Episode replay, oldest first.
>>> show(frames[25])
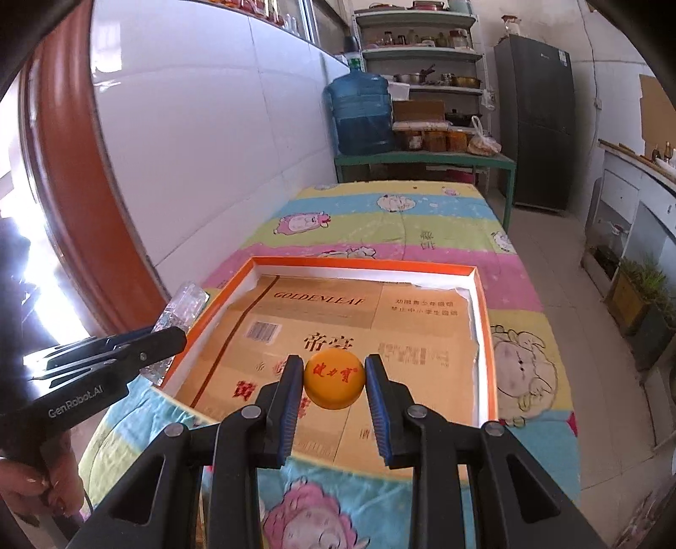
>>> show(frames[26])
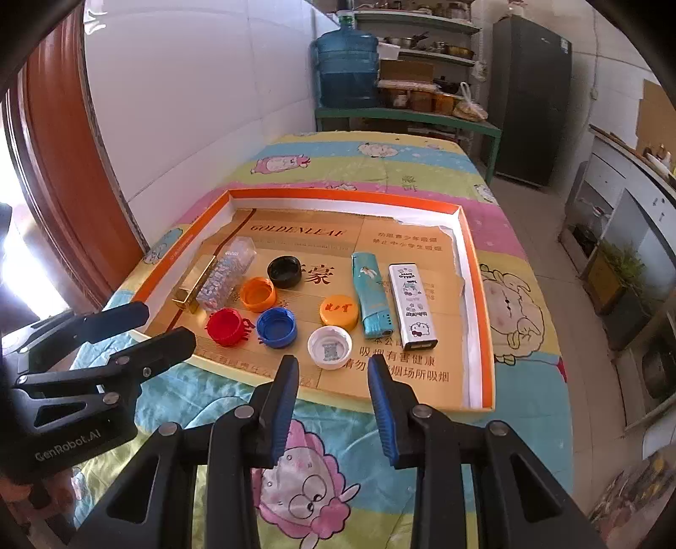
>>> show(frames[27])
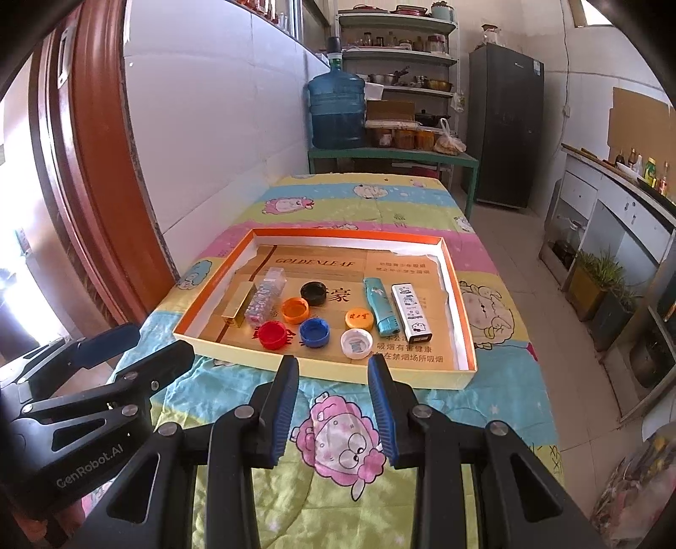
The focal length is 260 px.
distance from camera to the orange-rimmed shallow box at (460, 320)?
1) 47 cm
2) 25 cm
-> 2)
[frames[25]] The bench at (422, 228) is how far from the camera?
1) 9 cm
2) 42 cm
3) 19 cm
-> 2)
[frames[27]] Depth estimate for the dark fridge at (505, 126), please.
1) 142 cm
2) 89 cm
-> 1)
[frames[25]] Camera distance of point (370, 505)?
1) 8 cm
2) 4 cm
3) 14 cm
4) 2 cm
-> 3)
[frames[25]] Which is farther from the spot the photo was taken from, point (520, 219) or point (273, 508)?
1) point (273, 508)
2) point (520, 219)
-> 2)
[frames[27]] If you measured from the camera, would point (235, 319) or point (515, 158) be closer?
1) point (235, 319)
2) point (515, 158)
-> 1)
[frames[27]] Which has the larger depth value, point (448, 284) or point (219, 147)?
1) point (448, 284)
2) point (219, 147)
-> 2)
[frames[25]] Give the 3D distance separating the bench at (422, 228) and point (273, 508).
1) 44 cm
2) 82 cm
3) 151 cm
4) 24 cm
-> 1)
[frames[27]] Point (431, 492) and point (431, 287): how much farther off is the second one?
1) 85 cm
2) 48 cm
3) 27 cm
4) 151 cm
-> 3)
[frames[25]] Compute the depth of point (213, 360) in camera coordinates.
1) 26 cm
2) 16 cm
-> 1)
